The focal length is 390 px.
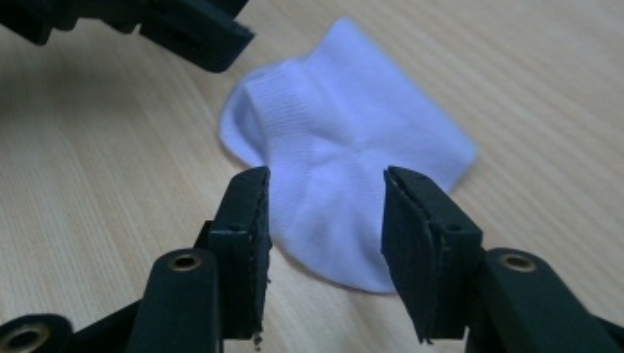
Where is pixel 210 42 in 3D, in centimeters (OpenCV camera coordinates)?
(-4.1, -5.5, 15.6)

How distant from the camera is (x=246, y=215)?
7.6cm

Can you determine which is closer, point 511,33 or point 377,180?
point 377,180

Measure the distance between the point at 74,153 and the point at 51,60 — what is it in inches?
2.85

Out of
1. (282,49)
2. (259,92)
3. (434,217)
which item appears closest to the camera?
(434,217)

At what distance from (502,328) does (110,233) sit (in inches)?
5.72

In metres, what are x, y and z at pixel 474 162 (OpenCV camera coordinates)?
(0.070, -0.006, 0.172)

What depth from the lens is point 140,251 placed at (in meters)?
0.151

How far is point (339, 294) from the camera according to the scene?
5.60 inches

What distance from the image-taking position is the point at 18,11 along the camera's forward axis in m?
0.124

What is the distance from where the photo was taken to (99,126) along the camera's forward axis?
184 millimetres

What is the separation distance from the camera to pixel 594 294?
14.2 centimetres

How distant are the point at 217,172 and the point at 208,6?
2.69 inches

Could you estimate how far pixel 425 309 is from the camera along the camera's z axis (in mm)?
77

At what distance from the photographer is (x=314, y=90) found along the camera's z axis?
159 mm

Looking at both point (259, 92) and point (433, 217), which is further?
point (259, 92)

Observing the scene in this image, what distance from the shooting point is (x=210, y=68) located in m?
0.166

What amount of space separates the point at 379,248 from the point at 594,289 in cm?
7.8

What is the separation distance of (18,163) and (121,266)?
7.7cm

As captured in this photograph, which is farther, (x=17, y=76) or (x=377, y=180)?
(x=17, y=76)

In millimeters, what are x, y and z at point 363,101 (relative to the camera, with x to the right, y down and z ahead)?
(21, -31, 164)

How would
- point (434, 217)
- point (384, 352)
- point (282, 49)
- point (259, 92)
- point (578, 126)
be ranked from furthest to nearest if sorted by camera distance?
point (282, 49) → point (578, 126) → point (259, 92) → point (384, 352) → point (434, 217)

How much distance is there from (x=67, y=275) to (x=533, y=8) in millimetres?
272
